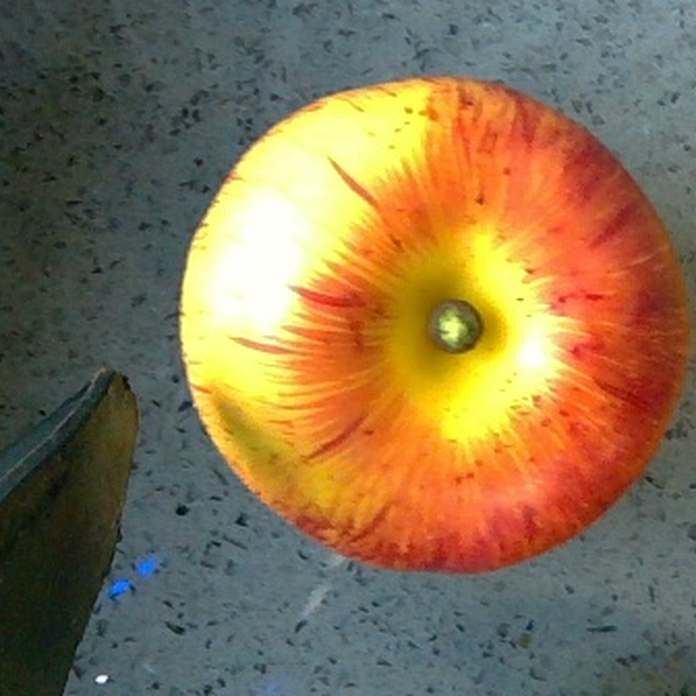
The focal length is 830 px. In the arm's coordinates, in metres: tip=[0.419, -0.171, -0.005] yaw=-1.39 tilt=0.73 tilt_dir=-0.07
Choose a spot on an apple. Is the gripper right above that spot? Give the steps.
Apple: at (433, 322)
Going straight down, the gripper lands at: (457, 401)
Gap right in the picture ≈ -0.003 m
Gap up in the picture ≈ 0.010 m
Picture right, in the arm's axes = (cos(yaw), sin(yaw)) = (cos(-1.39), sin(-1.39)) = (0.180, -0.984)
Picture up, in the arm's axes = (-sin(yaw), cos(yaw)) = (0.984, 0.180)
Move = gap right × picture right + gap up × picture up = -0.003 × (0.180, -0.984) + 0.010 × (0.984, 0.180) = (0.009, 0.005) m
Goal = tip + move = (0.419, -0.171) + (0.009, 0.005) = (0.428, -0.166) m
Distance to move = √(0.009² + 0.005²) = 0.010 m
Lined up (within 0.02 m)? 0.010 < 0.02, so yes
